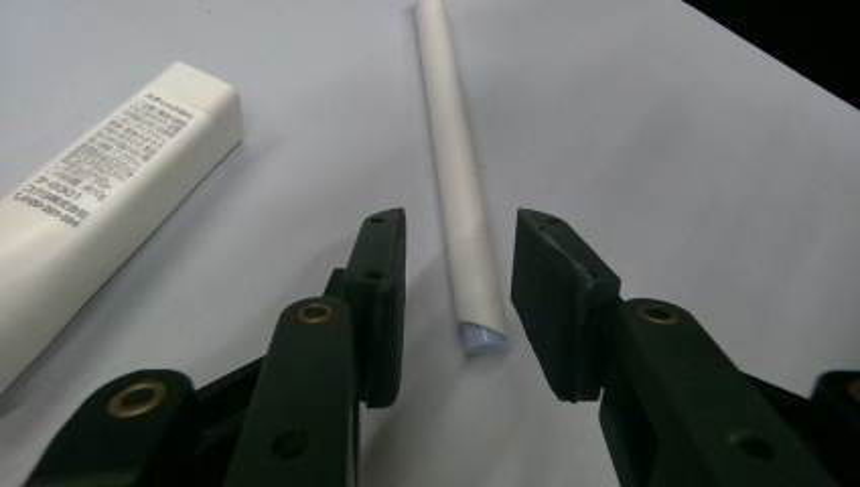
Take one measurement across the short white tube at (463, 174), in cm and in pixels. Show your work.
Actual size ≈ 1.2 cm
Edge pixels: (438, 178), (478, 172)
Apparent size = √((478 - 438)² + (178 - 172)²) = 40 px
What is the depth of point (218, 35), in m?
0.15
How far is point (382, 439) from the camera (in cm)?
10.1
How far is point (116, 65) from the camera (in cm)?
13.3
